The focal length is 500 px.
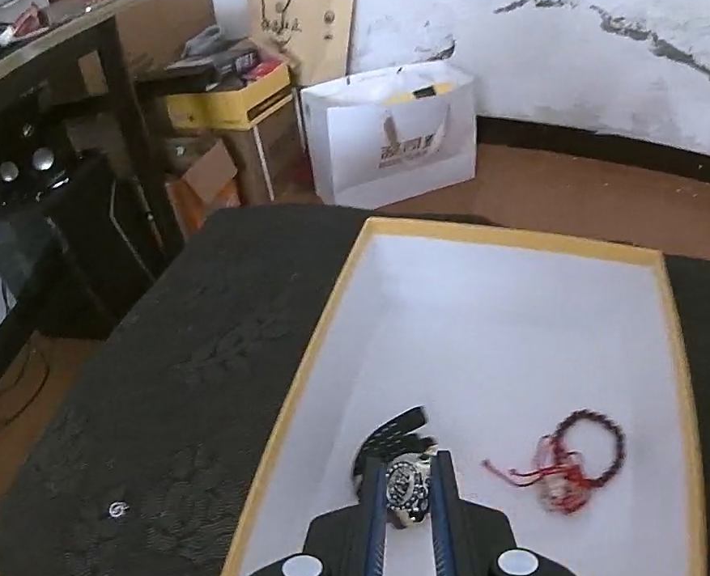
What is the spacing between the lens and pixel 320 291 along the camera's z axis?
0.509 metres

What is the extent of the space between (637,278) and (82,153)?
1.100 m

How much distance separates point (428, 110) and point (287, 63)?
444 millimetres

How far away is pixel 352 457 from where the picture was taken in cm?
36.0

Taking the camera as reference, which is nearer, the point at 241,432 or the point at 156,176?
the point at 241,432

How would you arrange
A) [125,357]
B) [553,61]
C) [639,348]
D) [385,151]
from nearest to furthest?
[639,348]
[125,357]
[385,151]
[553,61]

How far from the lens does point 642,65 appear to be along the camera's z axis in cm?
126.5

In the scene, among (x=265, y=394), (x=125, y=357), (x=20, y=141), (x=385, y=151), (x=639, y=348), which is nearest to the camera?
(x=639, y=348)

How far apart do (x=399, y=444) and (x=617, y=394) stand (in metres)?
0.192

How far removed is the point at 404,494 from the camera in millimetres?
119

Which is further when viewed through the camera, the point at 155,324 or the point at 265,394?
the point at 155,324

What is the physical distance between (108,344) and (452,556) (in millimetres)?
507

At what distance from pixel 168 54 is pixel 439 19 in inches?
33.96

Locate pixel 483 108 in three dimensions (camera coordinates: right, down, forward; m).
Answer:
(0.421, -0.617, 1.572)

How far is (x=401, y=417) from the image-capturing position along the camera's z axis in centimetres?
35.7

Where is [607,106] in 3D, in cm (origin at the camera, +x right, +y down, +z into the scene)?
(80.1, -61.9, 139.9)

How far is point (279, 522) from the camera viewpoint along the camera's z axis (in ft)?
0.891

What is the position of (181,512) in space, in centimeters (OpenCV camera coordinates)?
(-13.9, 17.0, 34.3)

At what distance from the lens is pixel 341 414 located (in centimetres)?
38.0

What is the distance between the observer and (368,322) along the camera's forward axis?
1.395ft

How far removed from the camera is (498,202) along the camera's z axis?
137.6 centimetres

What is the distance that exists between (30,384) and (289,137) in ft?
3.350

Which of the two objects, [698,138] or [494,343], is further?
[698,138]
